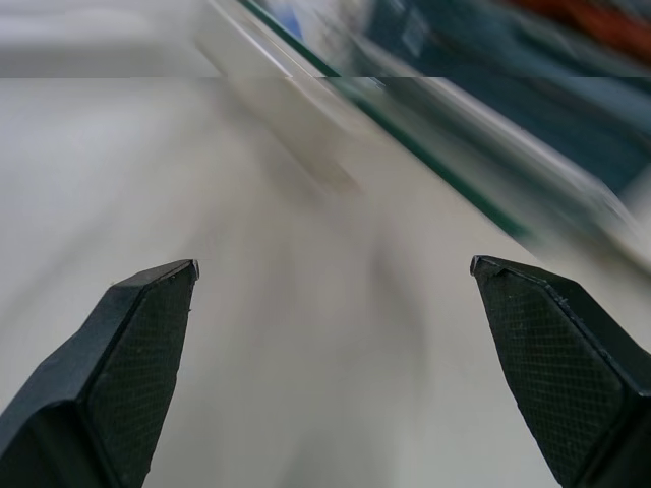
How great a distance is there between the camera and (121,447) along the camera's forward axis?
63mm

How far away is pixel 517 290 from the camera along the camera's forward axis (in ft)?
0.269

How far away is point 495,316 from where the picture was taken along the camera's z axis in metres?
0.092

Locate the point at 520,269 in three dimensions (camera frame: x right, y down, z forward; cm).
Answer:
(4.2, 0.5, 8.3)

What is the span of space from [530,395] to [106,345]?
76 millimetres

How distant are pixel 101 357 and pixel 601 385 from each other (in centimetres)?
7.5

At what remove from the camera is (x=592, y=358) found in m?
0.061

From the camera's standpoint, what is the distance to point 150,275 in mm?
86

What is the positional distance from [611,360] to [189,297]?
0.085 metres

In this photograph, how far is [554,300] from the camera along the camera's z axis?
70mm

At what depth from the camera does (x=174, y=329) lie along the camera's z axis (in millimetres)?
85

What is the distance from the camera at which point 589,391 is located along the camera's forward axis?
0.202ft

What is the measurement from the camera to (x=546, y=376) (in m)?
0.072

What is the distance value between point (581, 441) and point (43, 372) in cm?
8.4

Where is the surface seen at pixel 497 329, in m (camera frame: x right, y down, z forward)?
(0.040, 0.020, 0.091)

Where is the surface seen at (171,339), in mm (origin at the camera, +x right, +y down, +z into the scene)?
(-31, 20, 83)

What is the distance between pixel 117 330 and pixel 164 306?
16mm
